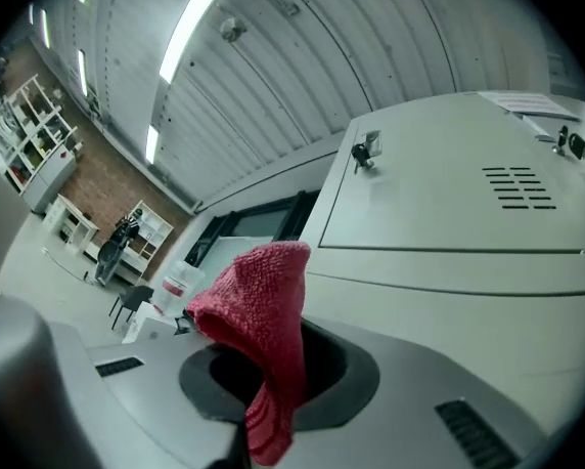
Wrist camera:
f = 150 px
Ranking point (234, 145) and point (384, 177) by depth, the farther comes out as point (234, 145).
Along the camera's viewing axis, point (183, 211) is 3.65 meters out.
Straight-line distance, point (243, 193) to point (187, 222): 2.56 meters.
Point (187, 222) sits 3.75 meters from the camera.
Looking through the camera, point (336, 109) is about 1.15 meters away.
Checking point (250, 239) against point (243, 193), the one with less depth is point (250, 239).
